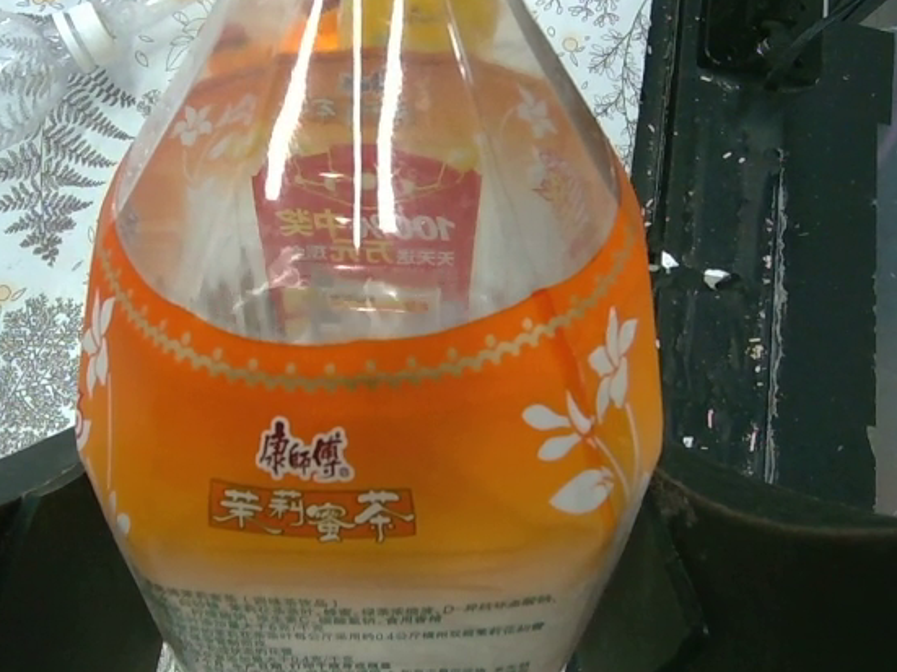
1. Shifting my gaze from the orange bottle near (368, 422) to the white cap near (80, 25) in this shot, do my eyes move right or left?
Left.
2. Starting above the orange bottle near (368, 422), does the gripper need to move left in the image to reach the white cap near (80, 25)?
Yes.
